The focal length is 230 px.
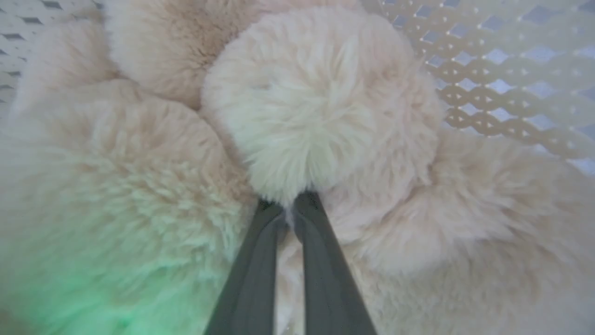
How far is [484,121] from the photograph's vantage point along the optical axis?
0.176 m

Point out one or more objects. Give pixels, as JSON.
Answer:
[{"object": "plush toy", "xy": [315, 107]}]
